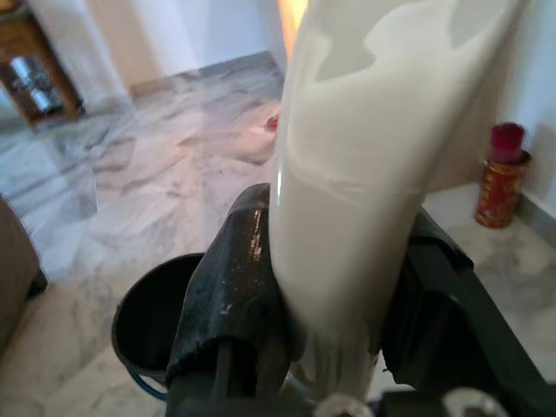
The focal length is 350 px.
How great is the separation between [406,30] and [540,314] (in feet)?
3.342

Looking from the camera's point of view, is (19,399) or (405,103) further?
(19,399)

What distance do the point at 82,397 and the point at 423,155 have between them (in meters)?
1.079

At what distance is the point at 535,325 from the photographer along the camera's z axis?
2.716ft

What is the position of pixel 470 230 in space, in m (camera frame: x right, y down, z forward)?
(0.564, 0.079, 1.037)

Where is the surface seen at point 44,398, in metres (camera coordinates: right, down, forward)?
(-0.594, 0.493, 0.893)

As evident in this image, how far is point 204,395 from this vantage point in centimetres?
8.2

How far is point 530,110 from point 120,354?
44.16 inches

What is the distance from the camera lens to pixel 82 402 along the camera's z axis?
87.0cm

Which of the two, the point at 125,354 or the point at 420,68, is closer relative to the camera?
the point at 420,68

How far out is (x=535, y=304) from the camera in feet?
2.798

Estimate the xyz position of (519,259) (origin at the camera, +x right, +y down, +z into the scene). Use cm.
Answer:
(64.3, 14.8, 93.9)

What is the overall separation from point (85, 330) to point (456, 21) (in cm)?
120.4

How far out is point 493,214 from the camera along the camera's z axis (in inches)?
39.27

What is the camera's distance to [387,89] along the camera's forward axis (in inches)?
3.01

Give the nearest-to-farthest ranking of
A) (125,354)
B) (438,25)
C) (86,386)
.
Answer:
(438,25)
(125,354)
(86,386)

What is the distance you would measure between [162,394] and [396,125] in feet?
2.441

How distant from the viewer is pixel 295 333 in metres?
0.069

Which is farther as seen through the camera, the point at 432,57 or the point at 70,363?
the point at 70,363

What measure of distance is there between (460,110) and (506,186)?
102.2cm

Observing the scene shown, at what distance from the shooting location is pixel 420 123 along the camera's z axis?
77mm

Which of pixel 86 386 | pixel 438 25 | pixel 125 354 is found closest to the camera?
pixel 438 25

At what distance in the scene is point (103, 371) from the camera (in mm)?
921
